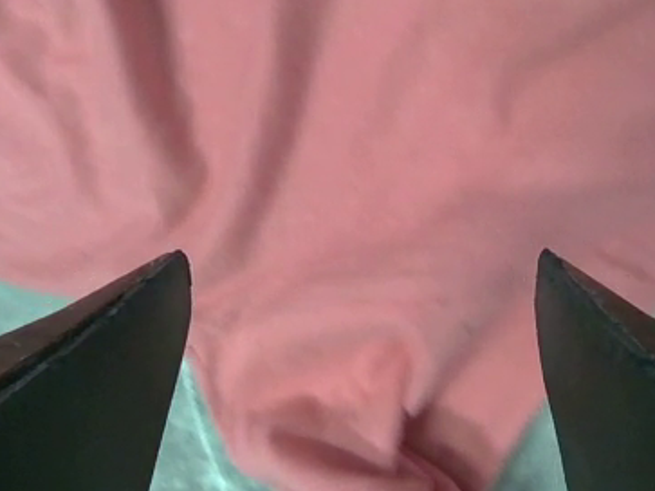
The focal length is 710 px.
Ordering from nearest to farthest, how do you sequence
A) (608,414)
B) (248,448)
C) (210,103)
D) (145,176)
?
1. (608,414)
2. (210,103)
3. (145,176)
4. (248,448)

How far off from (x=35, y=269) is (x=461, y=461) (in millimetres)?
211

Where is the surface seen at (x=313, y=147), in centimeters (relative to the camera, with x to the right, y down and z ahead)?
(-0.5, -3.7, 26.4)

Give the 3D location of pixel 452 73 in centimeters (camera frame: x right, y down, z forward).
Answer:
(4.2, -5.8, 23.3)

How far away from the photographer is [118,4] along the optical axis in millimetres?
275

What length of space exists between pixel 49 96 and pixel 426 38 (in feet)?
0.549

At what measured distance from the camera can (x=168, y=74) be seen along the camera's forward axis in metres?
0.278

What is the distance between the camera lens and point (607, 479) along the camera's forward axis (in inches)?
3.95

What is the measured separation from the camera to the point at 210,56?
0.268 meters

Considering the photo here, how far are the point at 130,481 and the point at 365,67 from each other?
6.49 inches

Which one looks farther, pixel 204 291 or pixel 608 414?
pixel 204 291

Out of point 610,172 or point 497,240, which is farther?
point 497,240

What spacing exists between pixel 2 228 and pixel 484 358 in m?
0.230

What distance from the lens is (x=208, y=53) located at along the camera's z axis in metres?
0.268

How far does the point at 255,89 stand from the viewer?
0.265 metres

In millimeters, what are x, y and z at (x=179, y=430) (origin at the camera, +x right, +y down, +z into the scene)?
(-68, 85, 342)

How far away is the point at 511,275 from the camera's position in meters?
0.250

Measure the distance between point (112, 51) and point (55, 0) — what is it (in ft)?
0.110

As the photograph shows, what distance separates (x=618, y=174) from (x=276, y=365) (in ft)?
0.523

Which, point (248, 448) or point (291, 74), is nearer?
point (291, 74)

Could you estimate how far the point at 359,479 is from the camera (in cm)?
27.0

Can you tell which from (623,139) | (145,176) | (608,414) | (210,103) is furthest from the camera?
(145,176)

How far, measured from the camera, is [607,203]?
8.94 inches
